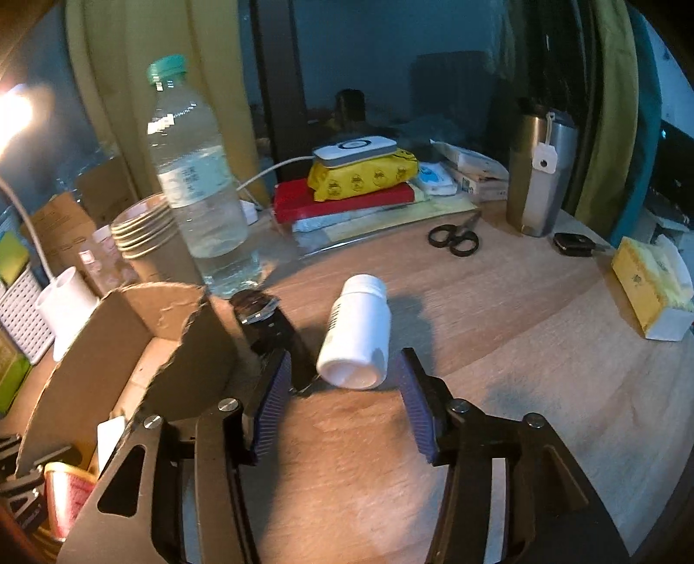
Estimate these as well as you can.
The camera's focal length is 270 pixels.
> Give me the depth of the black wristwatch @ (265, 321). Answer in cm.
14.5 cm
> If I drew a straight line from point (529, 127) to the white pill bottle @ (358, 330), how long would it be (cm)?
27.8 cm
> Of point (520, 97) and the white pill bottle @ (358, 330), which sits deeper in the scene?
point (520, 97)
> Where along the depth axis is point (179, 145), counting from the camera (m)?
0.155 m
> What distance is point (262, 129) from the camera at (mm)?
423 mm
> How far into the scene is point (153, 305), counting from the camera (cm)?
18.4 cm
